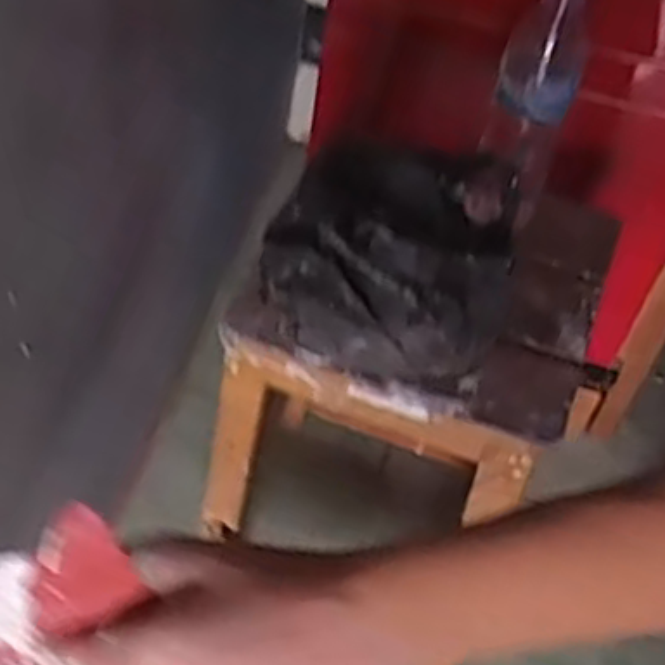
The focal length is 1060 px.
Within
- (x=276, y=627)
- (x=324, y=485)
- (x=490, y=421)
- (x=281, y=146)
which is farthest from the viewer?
(x=281, y=146)

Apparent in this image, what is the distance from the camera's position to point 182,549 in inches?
15.89

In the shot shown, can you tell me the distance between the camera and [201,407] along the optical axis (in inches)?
58.12

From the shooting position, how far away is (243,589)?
0.385 metres

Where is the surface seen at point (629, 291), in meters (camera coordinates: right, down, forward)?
(0.344, -0.045, 1.275)

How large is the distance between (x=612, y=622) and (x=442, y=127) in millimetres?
847

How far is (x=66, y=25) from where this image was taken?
0.731 meters

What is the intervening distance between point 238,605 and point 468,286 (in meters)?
0.515

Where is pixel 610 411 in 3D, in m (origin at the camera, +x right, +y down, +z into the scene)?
(0.362, 0.105, 1.417)

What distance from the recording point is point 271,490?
4.434ft

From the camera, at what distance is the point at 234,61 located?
1.669 m

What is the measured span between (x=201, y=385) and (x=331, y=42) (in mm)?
541

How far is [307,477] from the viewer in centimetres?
142.5

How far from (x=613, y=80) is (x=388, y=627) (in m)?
0.819

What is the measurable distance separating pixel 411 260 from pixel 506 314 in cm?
9.1

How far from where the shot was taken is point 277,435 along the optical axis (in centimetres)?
140.3

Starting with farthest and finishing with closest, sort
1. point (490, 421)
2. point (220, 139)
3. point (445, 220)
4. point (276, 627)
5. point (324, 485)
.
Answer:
point (324, 485)
point (220, 139)
point (445, 220)
point (490, 421)
point (276, 627)

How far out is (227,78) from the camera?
5.377 ft

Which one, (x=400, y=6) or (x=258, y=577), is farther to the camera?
(x=400, y=6)

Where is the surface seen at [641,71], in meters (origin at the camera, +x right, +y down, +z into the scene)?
(0.292, -0.246, 1.062)

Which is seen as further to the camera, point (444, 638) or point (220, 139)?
point (220, 139)

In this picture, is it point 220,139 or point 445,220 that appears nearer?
point 445,220

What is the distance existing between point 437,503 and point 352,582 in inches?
42.47
